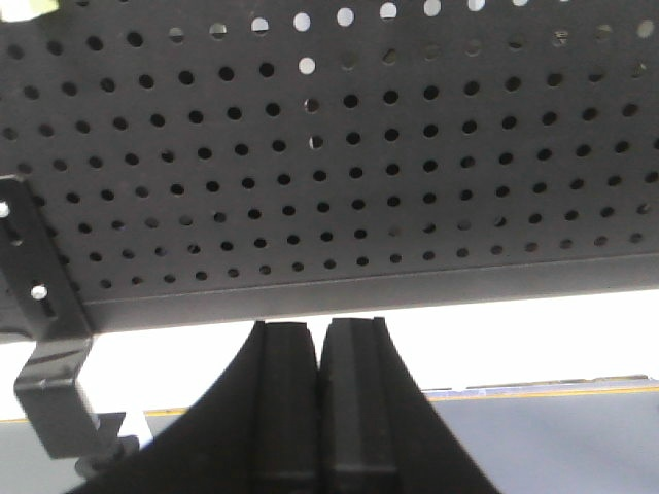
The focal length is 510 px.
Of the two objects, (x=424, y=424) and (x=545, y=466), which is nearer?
(x=424, y=424)

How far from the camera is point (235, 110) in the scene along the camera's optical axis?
0.211 meters

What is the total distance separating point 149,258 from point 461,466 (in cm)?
20.4

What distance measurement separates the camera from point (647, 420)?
3.640 ft

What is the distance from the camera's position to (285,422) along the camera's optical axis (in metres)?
0.077

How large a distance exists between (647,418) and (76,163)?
1.300 meters

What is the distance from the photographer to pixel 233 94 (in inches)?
8.03

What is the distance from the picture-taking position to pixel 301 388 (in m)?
0.085

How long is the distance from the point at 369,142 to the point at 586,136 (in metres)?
0.092

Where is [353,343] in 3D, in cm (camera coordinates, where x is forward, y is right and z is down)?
(9.6, 0.7, 2.3)

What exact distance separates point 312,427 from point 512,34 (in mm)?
174

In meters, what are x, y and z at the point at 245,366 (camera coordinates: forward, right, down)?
(0.089, -0.013, 0.025)

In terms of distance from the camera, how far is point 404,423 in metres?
0.075

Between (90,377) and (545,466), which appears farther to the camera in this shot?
(545,466)

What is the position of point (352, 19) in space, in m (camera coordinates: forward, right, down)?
(0.192, 0.013, -0.077)

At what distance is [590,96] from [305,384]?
184mm

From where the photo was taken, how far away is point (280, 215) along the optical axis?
233 millimetres

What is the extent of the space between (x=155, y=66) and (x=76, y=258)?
10.4 cm

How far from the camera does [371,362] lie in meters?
0.090

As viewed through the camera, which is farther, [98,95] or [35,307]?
[35,307]

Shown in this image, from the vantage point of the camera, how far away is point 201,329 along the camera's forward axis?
264mm

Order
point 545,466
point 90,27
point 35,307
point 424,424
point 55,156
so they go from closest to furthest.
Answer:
point 424,424 → point 90,27 → point 55,156 → point 35,307 → point 545,466

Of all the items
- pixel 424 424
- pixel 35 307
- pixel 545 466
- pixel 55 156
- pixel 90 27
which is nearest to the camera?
pixel 424 424
